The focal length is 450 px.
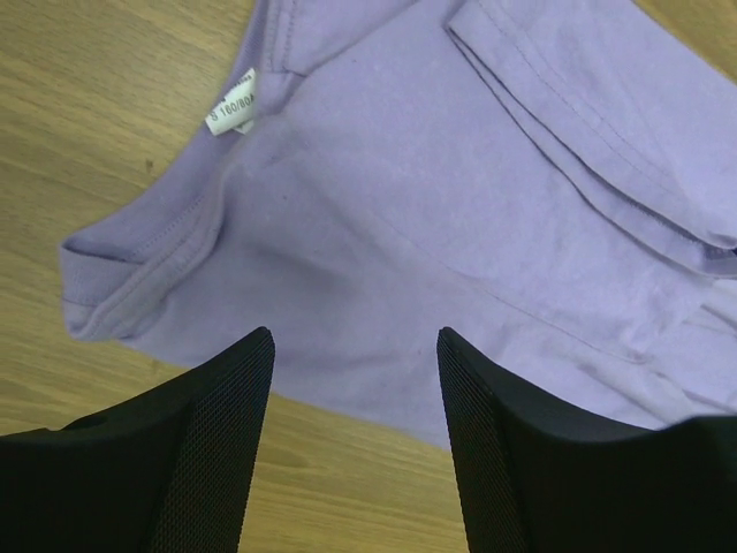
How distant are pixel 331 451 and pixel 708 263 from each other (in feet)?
0.737

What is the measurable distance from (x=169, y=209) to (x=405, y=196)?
9.7 cm

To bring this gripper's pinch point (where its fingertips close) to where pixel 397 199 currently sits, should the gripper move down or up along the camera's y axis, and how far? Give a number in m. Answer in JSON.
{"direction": "up", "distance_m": 0.052}

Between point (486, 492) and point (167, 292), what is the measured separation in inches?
5.94

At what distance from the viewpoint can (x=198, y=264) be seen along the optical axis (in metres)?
0.186

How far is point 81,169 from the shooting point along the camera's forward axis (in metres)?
0.168

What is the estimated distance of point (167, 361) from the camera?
0.193m

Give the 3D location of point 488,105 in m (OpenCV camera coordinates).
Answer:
(0.051, -0.078, 0.196)

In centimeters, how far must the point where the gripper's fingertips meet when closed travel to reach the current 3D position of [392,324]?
6.4

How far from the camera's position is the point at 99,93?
163 mm

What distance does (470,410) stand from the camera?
0.099 m

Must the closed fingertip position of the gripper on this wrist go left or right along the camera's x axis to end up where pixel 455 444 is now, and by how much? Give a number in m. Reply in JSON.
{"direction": "right", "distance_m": 0.028}

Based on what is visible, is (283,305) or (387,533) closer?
(283,305)

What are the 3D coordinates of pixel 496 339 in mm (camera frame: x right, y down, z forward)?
(63, 28, 228)

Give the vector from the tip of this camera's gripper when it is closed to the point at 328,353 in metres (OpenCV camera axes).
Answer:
(-0.014, 0.016, 0.059)

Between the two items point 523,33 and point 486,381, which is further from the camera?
point 523,33

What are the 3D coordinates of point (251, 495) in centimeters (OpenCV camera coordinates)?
(-5.9, 10.4, 21.9)

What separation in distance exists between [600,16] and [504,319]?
144mm

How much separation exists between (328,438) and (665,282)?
0.644 ft

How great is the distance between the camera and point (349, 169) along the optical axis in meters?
0.188

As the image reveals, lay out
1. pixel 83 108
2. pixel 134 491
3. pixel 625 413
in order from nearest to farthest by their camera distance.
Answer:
1. pixel 134 491
2. pixel 83 108
3. pixel 625 413

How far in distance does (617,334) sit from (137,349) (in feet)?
0.785

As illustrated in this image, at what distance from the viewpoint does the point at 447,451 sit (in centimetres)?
23.9

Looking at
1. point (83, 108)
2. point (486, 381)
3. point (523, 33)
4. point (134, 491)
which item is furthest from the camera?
point (523, 33)

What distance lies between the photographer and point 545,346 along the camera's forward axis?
236 millimetres

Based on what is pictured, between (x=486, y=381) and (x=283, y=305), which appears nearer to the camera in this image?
(x=486, y=381)

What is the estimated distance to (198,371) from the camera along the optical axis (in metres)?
0.104
